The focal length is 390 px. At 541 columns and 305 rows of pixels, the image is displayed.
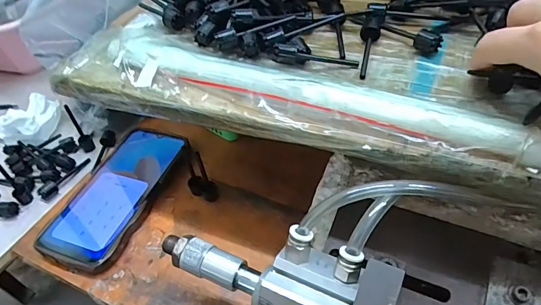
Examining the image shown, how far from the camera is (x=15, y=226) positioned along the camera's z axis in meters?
0.386

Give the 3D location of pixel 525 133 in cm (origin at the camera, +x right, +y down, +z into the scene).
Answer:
(13.3, -1.0, 20.4)

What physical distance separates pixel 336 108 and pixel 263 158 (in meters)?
0.181

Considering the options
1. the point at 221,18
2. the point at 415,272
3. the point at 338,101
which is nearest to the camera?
the point at 338,101

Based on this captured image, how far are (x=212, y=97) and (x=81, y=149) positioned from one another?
251 mm

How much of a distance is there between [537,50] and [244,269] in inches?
8.06

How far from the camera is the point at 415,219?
0.951ft

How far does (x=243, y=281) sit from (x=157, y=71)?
16.5cm

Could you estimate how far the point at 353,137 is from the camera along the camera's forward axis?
0.781 ft

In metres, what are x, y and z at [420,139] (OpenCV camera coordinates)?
(0.086, -0.008, 0.224)

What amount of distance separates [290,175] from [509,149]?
0.216 metres

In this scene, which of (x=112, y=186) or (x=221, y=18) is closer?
(x=221, y=18)

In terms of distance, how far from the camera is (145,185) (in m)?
0.391

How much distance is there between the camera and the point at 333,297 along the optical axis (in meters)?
0.217

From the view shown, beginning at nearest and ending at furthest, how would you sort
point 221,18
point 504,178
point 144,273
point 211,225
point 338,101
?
point 504,178, point 338,101, point 221,18, point 144,273, point 211,225

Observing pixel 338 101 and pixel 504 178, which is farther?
pixel 338 101

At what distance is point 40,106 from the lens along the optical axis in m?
0.489

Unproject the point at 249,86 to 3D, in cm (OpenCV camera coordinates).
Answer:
(-1.4, -4.5, 26.7)

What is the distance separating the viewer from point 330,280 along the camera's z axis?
0.732ft

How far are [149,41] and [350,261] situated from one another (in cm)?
22.8

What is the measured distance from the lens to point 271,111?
0.846 feet

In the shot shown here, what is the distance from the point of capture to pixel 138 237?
0.363 m

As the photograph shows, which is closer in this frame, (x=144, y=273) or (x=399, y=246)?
(x=399, y=246)
